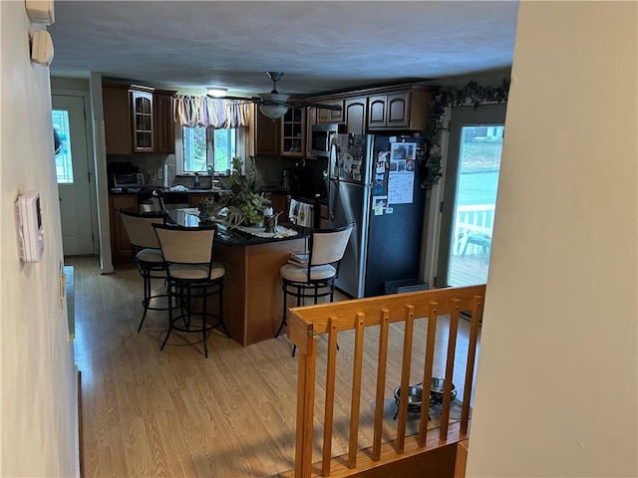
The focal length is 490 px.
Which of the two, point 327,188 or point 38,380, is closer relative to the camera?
point 38,380

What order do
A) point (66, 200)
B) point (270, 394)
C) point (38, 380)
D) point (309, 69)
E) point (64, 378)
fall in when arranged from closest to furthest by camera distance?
1. point (38, 380)
2. point (64, 378)
3. point (270, 394)
4. point (309, 69)
5. point (66, 200)

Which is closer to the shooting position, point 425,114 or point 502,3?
point 502,3

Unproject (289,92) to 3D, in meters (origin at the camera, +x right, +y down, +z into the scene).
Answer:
(-0.40, -1.99, 6.66)

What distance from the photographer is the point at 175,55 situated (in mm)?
3795

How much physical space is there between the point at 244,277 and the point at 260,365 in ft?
2.29

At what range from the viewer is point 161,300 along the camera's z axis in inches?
196

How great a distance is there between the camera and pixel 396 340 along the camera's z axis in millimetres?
4238

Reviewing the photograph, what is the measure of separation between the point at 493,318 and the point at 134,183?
607 cm

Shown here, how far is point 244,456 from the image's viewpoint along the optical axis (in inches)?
106

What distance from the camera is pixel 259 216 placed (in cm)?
420

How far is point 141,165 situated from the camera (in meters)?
6.68

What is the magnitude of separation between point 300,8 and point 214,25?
64 centimetres

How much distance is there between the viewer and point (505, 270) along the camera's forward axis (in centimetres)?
113

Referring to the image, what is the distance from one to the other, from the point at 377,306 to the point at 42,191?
1.52 m

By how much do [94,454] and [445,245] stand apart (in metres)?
3.70

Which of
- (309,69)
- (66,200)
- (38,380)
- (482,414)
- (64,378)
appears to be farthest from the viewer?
(66,200)

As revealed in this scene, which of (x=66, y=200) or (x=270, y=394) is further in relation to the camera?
(x=66, y=200)

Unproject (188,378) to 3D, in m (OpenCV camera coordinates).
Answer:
(-0.92, 0.99, 3.49)

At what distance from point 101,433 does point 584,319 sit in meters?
2.75

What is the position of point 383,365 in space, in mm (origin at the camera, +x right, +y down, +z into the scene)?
(317, 626, 2426)

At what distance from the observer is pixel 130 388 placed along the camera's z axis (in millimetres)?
3320

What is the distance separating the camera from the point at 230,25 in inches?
107
